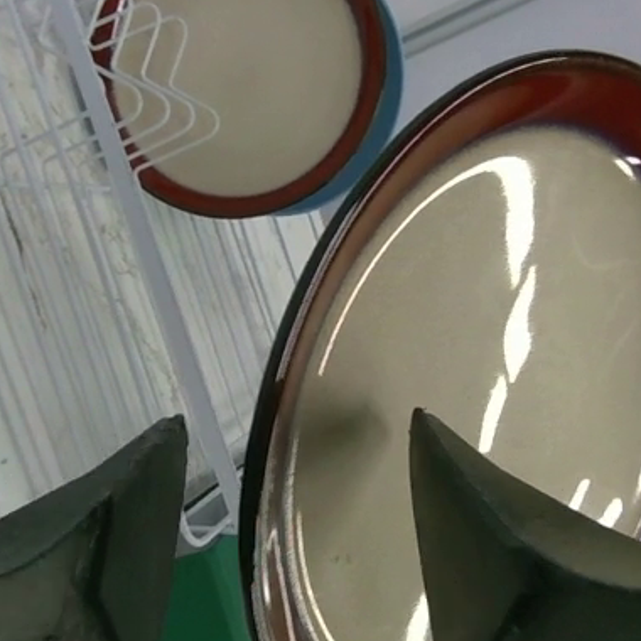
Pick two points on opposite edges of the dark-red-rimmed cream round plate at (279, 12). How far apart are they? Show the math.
Physical size: about 17.2 cm
Opposite edges: (130, 77), (383, 77)
Size in pixels = 383 - 130 = 253 px
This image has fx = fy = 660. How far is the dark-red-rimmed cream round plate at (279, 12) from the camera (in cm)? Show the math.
Distance = focal length * physical size / size in pixels = 660 * 17.2 / 253 = 44.9 cm
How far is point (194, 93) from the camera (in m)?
0.45
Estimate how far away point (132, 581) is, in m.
0.10
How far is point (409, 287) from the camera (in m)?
0.16
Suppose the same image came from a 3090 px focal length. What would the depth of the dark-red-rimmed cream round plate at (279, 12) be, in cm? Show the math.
Distance = focal length * physical size / size in pixels = 3090 * 17.2 / 253 = 210.1 cm
